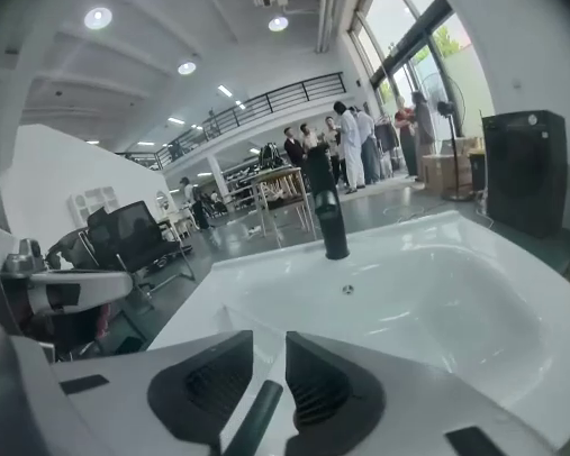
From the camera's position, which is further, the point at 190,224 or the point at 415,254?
the point at 190,224

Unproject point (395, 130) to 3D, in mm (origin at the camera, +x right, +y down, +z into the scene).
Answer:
(2608, -2352, 3462)

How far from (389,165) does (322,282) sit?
4.568 metres

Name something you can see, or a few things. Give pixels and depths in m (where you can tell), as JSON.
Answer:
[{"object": "black faucet", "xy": [327, 220], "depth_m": 0.280}, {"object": "handle", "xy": [246, 426]}]

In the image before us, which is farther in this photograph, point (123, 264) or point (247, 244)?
point (247, 244)

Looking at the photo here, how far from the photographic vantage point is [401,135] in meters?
2.816

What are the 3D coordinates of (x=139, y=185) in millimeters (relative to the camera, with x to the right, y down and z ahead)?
(-3612, -1168, 3439)

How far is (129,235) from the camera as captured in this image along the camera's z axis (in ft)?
4.276

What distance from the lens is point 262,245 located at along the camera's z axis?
188.0 cm

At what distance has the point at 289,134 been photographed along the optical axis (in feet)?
12.618

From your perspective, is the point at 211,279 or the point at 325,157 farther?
the point at 211,279

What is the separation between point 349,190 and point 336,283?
3260 millimetres

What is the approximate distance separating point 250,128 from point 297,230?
4832mm

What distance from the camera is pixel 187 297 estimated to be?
4.056 feet

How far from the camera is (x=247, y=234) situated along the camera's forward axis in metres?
2.511

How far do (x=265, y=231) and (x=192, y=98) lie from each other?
21.730 feet

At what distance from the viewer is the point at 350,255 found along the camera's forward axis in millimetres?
298

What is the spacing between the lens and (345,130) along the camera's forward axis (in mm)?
2912
